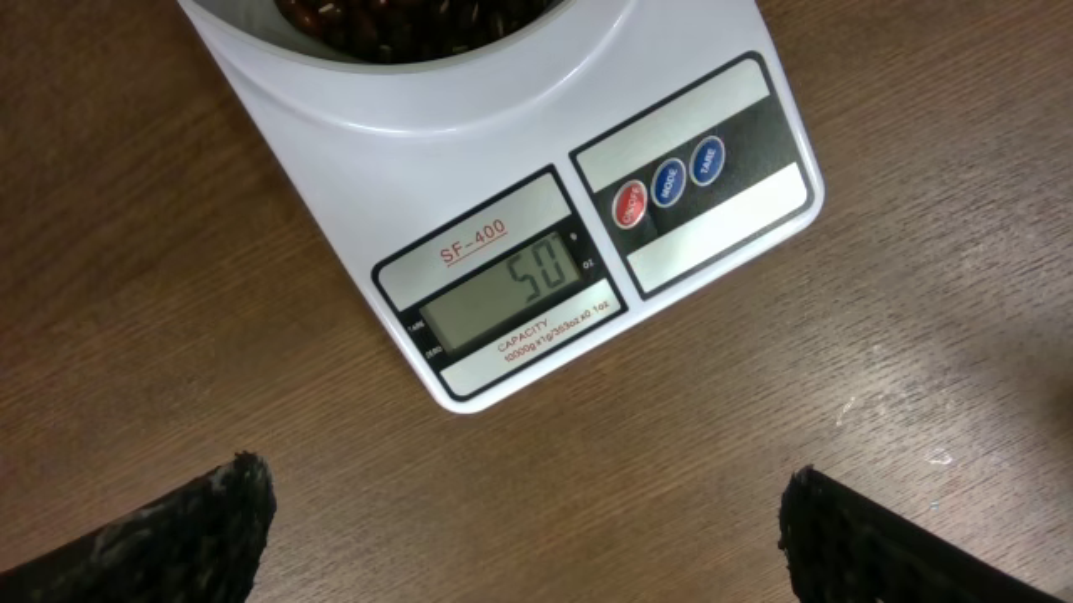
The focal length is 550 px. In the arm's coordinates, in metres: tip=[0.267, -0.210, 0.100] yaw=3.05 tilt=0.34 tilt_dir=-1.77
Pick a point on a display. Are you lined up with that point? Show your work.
Display: pixel (512, 310)
Going straight down, the gripper lands at: (524, 369)
Gap right in the image: about -0.004 m
Gap up in the image: about 0.021 m
Image right, in the arm's axes = (cos(yaw), sin(yaw)) = (cos(3.05), sin(3.05)) = (-0.996, 0.091)
Image up, in the arm's axes = (-sin(yaw), cos(yaw)) = (-0.091, -0.996)
Move = gap right * image right + gap up * image up = -0.004 * (-0.996, 0.091) + 0.021 * (-0.091, -0.996) = (0.002, -0.021) m
Target = tip + move = (0.267, -0.210) + (0.002, -0.021) = (0.269, -0.231) m
Length of the move = sqrt(0.002^2 + (-0.021)^2) = 0.021 m
Lined up (within 0.02 m)? 0.021 >= 0.02, so no
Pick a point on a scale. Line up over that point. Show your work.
Scale: pixel (671, 218)
Going straight down, the gripper lands at: (524, 369)
Gap right in the image: about 0.048 m
Gap up in the image: about 0.053 m
Image right, in the arm's axes = (cos(yaw), sin(yaw)) = (cos(3.05), sin(3.05)) = (-0.996, 0.091)
Image up, in the arm's axes = (-sin(yaw), cos(yaw)) = (-0.091, -0.996)
Move = gap right * image right + gap up * image up = 0.048 * (-0.996, 0.091) + 0.053 * (-0.091, -0.996) = (-0.053, -0.048) m
Target = tip + move = (0.267, -0.210) + (-0.053, -0.048) = (0.214, -0.258) m
Length of the move = sqrt((-0.053)^2 + (-0.048)^2) = 0.072 m
Lined up already (within 0.02 m)? 0.072 >= 0.02, so no
